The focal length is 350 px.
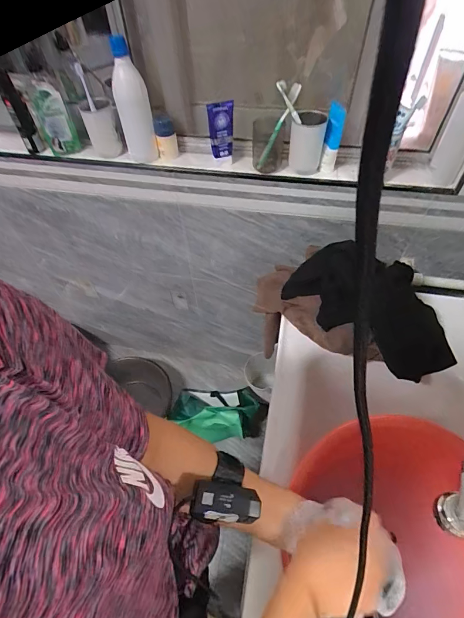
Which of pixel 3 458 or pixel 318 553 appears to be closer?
pixel 3 458

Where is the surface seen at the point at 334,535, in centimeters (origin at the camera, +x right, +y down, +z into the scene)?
(10.8, 24.0, 36.9)

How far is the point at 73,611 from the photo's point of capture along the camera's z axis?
22.2 cm

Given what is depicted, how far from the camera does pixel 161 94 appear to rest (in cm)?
84.6

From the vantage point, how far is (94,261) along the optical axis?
1.338 metres

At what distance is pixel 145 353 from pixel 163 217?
97.3cm

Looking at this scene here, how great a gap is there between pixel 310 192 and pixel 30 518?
87.1 centimetres

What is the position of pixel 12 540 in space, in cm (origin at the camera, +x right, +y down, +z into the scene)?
(-12.3, 13.0, 19.6)

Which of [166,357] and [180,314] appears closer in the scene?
[180,314]

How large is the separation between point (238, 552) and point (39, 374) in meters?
1.318

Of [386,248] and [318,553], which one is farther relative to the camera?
[386,248]

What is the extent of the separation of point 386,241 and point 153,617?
0.939 m

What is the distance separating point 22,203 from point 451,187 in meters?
1.225

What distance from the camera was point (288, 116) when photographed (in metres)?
0.859

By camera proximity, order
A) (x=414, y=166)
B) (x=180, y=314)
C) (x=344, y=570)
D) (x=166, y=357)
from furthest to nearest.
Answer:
(x=166, y=357)
(x=180, y=314)
(x=414, y=166)
(x=344, y=570)

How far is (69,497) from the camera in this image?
231mm

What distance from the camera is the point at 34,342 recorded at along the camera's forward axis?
0.229 meters

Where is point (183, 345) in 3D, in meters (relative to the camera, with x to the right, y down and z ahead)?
(-0.240, 0.179, 1.731)

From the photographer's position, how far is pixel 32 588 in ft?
0.646

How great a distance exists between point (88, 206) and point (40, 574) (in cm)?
104.4

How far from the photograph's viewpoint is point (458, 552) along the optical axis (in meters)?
0.550

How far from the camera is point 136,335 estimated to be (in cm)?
173.4

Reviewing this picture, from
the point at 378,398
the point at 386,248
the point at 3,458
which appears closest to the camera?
the point at 3,458
